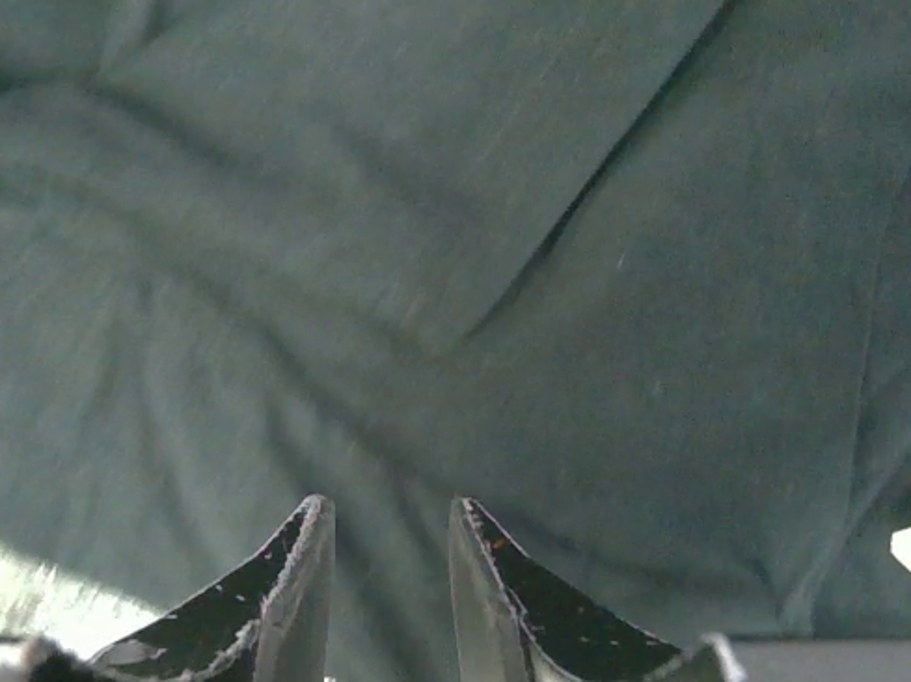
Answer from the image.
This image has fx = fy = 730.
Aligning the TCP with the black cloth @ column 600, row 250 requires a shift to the right.
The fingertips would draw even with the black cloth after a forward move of 5.9 cm.
